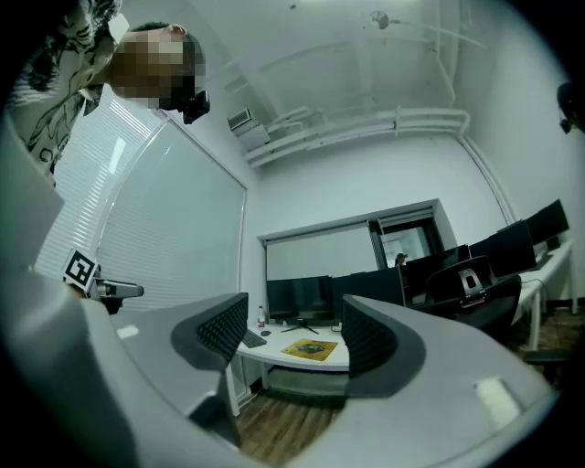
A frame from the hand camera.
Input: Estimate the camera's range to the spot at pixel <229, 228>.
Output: 1.3 metres
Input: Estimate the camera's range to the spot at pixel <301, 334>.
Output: 0.9 metres
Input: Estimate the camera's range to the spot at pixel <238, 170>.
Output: 1.6 metres
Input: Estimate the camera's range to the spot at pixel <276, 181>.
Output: 1.9 metres
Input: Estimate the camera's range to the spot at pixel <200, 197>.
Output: 1.0 metres
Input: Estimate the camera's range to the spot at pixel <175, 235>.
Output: 0.8 metres
